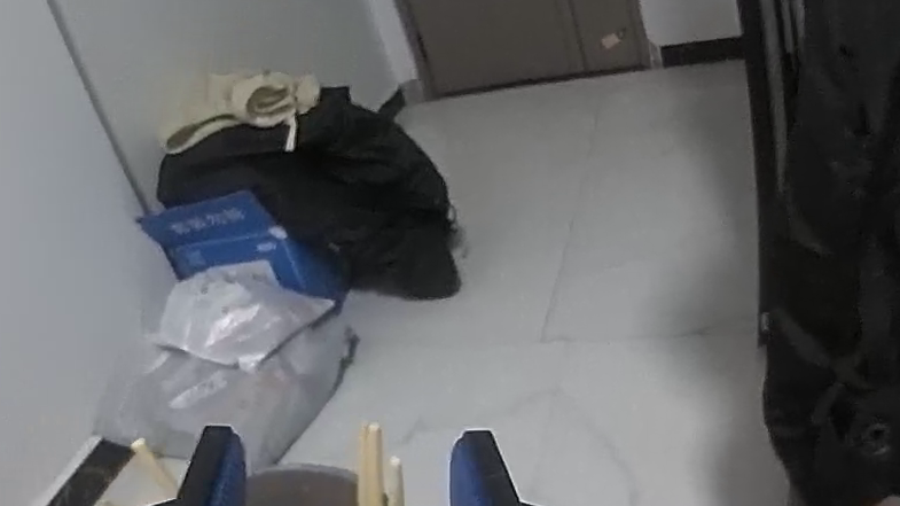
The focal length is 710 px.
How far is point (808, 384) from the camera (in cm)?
39.2
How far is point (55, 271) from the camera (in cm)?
121.3
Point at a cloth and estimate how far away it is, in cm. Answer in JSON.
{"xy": [264, 99], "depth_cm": 134.7}
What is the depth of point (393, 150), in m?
1.348
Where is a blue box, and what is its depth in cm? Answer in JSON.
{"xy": [232, 228], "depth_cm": 135.2}
